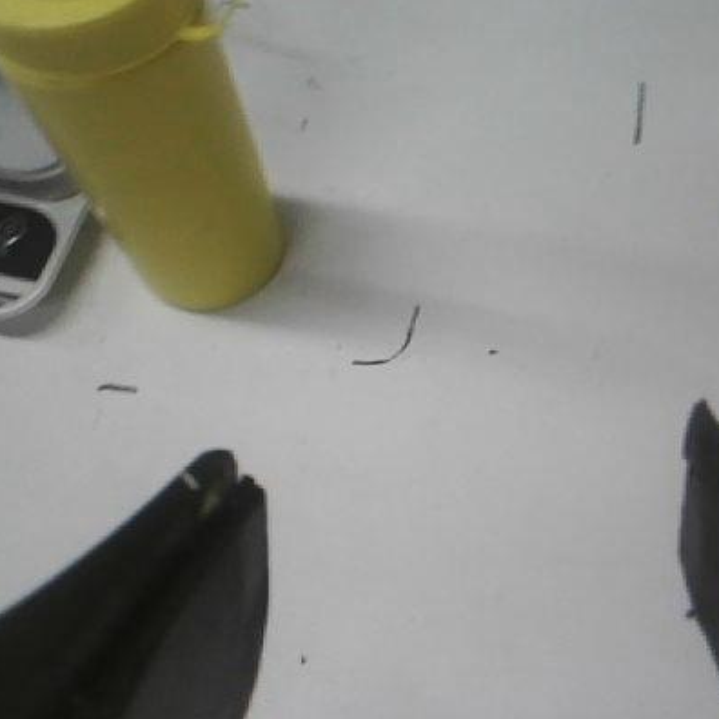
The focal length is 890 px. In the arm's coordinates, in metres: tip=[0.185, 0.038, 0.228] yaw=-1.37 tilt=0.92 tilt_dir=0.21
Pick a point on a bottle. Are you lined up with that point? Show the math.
Bottle: pixel (138, 104)
Where the gripper would land, going straight down: (479, 707)
Gap right in the picture ≈ -0.093 m
Gap up in the picture ≈ 0.141 m
Picture right, in the arm's axes = (cos(yaw), sin(yaw)) = (cos(-1.37), sin(-1.37)) = (0.199, -0.980)
Picture up, in the arm's axes = (-sin(yaw), cos(yaw)) = (0.980, 0.199)
Move = gap right × picture right + gap up × picture up = -0.093 × (0.199, -0.980) + 0.141 × (0.980, 0.199) = (0.120, 0.119) m
Target = tip + move = (0.185, 0.038) + (0.120, 0.119) = (0.305, 0.157) m
Distance to move = √(0.120² + 0.119²) = 0.169 m
Lined up (within 0.02 m)? 0.169 ≥ 0.02, so no
